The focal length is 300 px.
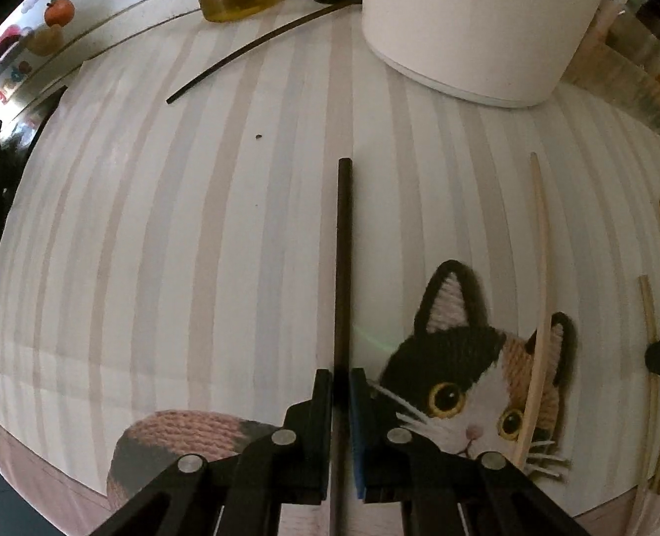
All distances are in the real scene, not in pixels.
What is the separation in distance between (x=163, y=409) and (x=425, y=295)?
0.143m

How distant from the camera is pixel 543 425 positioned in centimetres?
11.0

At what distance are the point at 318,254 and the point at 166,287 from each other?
0.084m

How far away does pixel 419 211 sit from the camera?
0.146m

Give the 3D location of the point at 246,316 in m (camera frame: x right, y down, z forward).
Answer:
(-0.039, 0.023, 0.138)

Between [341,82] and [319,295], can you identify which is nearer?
[319,295]

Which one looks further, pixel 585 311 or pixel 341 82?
pixel 341 82

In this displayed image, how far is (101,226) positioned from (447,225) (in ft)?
0.707

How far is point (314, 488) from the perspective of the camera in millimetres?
55

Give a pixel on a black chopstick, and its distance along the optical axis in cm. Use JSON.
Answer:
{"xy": [344, 259], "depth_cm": 14.2}

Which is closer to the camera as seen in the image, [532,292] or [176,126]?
[532,292]

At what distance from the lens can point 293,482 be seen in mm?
57

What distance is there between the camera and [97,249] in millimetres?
159

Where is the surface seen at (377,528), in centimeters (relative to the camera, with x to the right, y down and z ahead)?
(2.2, 12.2, 10.3)

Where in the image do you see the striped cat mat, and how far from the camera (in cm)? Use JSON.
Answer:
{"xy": [186, 259], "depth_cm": 15.1}

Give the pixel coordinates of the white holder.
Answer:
[478,27]

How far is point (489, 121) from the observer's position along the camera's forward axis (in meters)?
0.160

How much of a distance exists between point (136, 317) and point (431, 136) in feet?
0.644

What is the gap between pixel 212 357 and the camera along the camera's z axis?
134 millimetres

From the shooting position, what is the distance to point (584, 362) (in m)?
0.117
